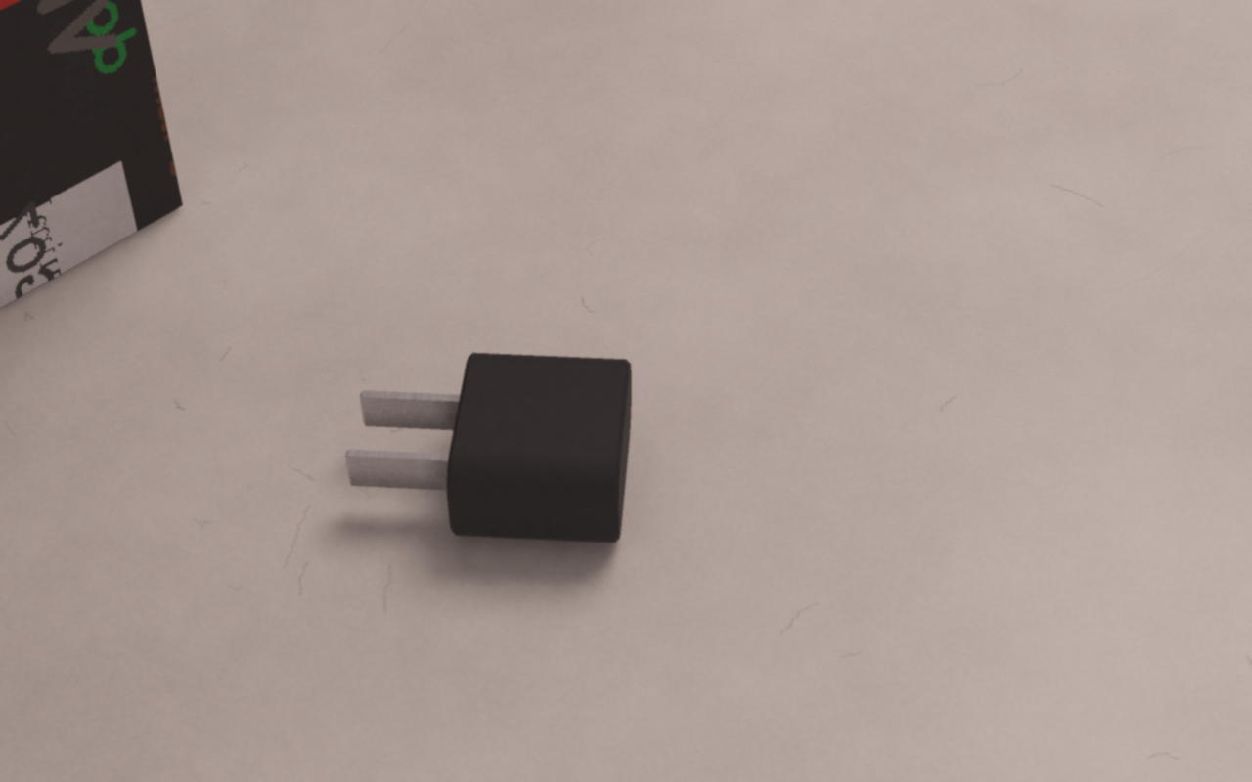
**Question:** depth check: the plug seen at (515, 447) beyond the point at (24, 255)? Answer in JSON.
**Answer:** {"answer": false}

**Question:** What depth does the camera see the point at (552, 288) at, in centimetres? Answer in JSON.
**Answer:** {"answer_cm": 32.9}

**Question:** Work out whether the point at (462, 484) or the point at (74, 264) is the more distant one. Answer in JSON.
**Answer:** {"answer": "point at (74, 264)"}

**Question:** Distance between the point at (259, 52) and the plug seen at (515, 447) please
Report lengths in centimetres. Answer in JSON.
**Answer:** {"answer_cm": 14.0}

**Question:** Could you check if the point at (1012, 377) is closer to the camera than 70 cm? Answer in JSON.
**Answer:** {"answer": true}

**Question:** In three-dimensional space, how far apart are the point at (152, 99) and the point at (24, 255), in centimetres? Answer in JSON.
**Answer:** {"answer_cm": 3.4}

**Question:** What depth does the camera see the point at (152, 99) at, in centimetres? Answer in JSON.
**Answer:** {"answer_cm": 32.8}

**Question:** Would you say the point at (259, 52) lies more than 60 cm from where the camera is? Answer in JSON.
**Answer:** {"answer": false}

